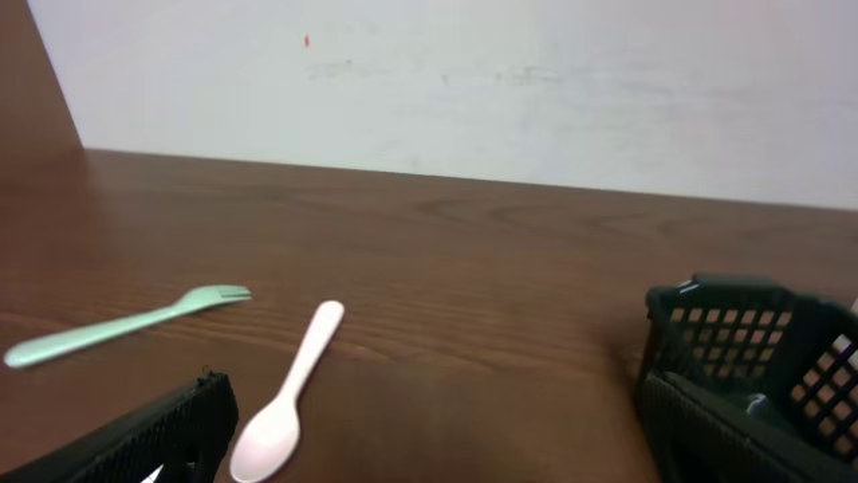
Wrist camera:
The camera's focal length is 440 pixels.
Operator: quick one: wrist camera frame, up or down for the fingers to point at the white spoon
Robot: Down.
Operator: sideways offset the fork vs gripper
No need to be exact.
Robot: Left 272 mm.
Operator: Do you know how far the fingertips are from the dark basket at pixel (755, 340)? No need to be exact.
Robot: Approximately 297 mm.
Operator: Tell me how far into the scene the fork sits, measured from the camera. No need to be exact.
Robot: Approximately 309 mm.
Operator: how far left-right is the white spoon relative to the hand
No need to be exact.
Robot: Left 98 mm.
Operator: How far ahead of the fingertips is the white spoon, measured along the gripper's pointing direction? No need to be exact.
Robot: Approximately 108 mm.
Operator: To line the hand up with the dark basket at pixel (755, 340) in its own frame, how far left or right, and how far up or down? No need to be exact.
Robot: Right 220 mm; down 116 mm.
